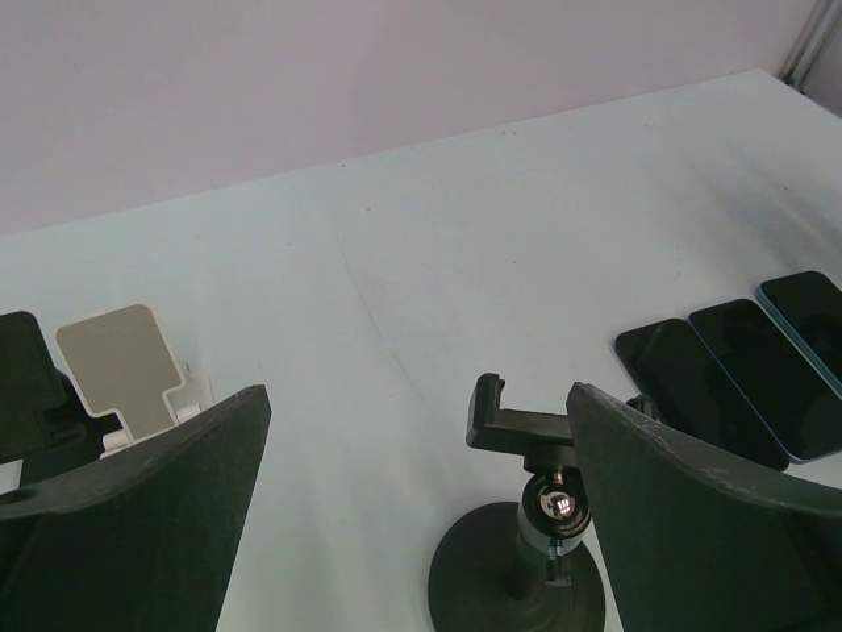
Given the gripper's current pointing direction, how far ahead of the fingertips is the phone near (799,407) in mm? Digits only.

120

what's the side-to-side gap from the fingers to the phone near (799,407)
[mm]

298 to the right

